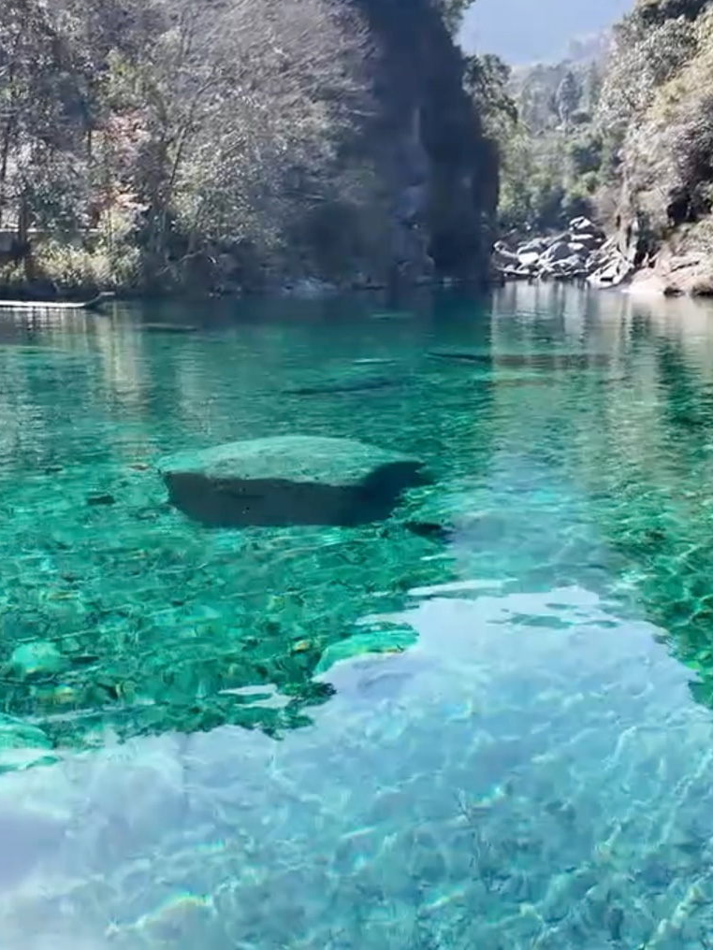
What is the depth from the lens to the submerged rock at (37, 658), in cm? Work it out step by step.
Edges: (9, 660), (64, 656)
Real span across the view ≈ 23.0 cm
Apparent span = √((64 - 9)² + (660 - 656)²) = 55 px
Focal length ≈ 1210 px
Distance = focal length × real span / apparent span = 1210 × 23.0 / 55 = 506.0 cm
